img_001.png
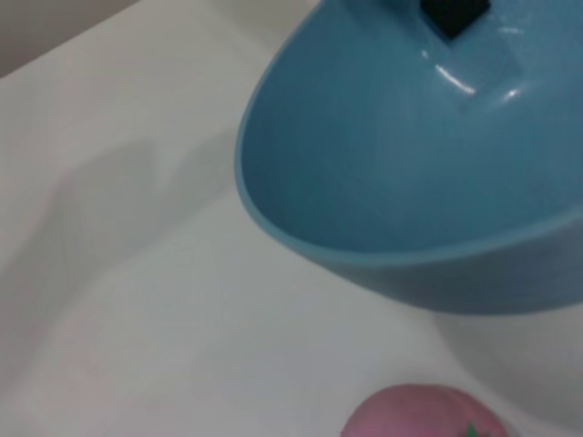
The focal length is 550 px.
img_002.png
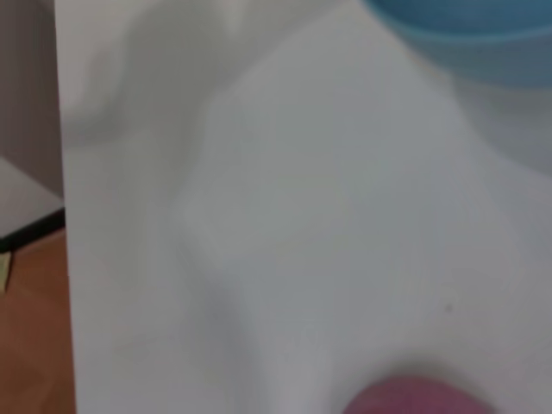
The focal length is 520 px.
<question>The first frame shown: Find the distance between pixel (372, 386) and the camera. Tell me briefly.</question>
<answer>Approximately 24.0 cm.</answer>
